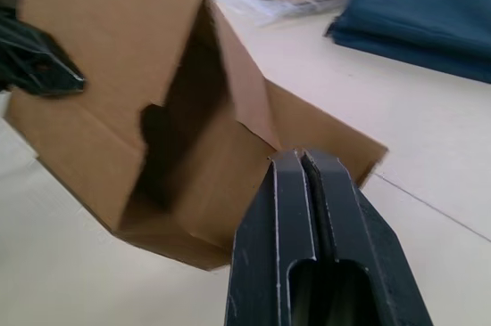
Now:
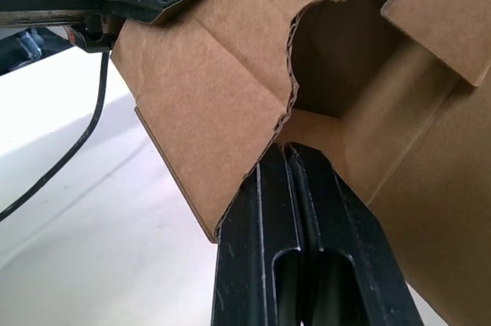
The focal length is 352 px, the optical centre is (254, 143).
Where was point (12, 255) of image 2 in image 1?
out of view
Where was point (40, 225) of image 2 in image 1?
out of view
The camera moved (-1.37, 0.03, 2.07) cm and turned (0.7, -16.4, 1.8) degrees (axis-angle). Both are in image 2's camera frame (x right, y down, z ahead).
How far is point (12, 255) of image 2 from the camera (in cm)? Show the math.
In image 1: out of view, so can't triangulate
Depth ≈ 26.4 cm
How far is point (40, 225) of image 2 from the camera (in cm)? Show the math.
In image 1: out of view, so can't triangulate
Depth ≈ 28.3 cm
